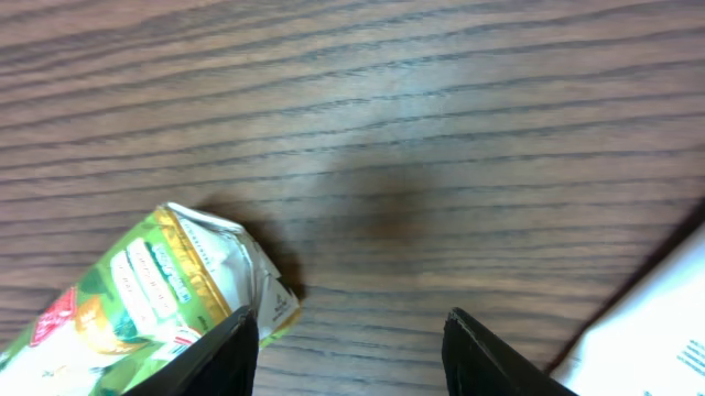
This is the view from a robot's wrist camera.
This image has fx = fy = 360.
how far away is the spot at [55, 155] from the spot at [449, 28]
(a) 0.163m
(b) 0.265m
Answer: (a)
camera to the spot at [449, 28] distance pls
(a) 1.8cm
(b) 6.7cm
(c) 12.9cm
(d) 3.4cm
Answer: (c)
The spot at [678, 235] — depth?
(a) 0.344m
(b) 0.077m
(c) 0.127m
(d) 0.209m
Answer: (c)
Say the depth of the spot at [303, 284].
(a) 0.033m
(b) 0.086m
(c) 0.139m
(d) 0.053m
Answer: (c)
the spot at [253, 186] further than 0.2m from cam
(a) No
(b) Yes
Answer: (a)
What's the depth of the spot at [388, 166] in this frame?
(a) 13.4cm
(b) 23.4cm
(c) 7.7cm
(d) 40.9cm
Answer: (a)
